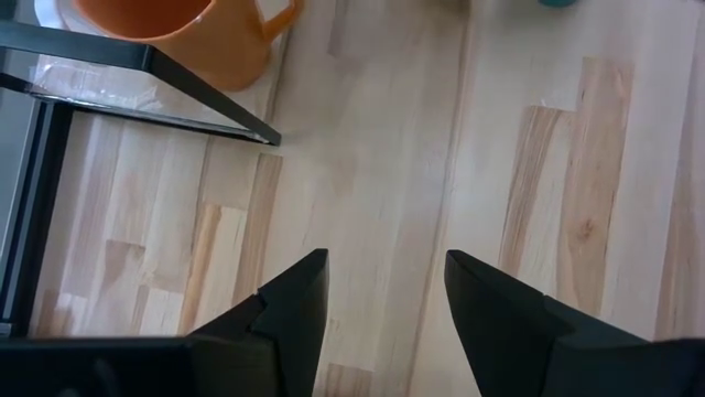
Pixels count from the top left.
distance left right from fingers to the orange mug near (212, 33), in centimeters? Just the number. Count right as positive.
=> -8.9
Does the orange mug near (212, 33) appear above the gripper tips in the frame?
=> yes
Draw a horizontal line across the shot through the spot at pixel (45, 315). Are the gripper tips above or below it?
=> above
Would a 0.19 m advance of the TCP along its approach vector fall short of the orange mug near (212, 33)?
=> no
